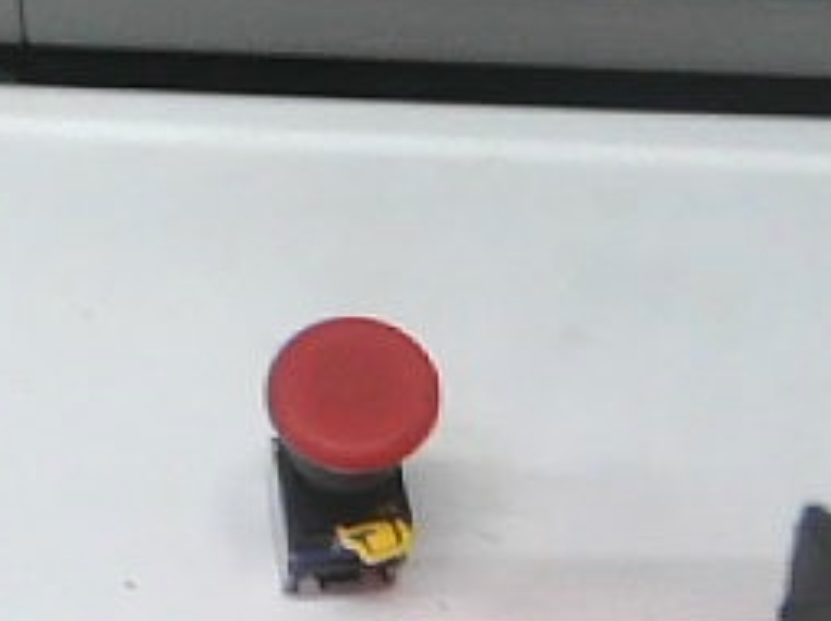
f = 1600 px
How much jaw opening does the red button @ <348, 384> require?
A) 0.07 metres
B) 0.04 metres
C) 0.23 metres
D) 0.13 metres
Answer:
B
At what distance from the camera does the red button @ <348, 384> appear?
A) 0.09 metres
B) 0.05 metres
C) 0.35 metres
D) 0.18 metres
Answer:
C
